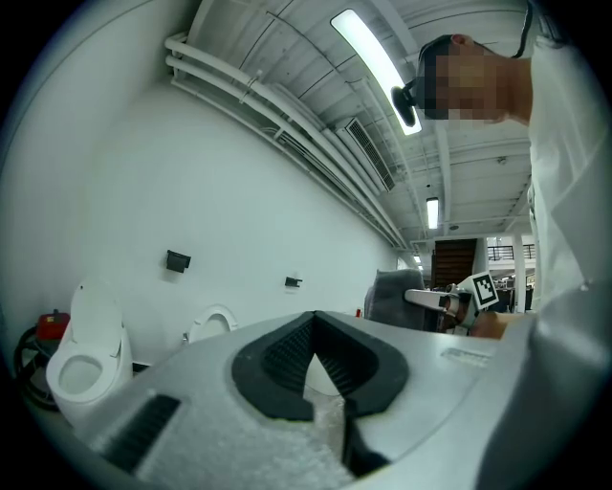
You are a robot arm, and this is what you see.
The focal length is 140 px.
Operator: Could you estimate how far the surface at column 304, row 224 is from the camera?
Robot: 1.83m.
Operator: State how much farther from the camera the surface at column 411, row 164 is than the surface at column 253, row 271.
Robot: Roughly 0.38m.
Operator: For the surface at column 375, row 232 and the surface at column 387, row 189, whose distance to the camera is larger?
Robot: My answer is the surface at column 375, row 232.
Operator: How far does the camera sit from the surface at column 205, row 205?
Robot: 1.07m.
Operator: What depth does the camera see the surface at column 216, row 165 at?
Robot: Somewhere near 1.12m.
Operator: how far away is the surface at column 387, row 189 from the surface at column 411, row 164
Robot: 0.55m
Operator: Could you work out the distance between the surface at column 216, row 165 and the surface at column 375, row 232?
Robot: Looks like 3.44m.
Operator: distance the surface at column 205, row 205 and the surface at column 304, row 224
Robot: 1.14m
